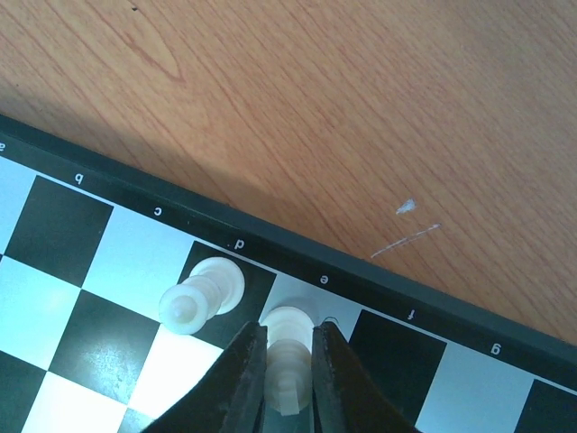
sensor-to-point (199, 216) distance ... 124 millimeters
point (384, 319) distance from viewpoint ... 121 millimeters
point (421, 376) z distance from camera ... 120 millimeters
